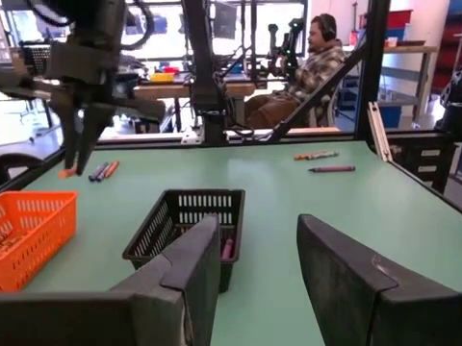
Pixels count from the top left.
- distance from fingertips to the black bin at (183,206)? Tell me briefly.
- Estimated at 34.7 cm.
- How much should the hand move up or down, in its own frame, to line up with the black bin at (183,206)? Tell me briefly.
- It's 13.9 cm down.
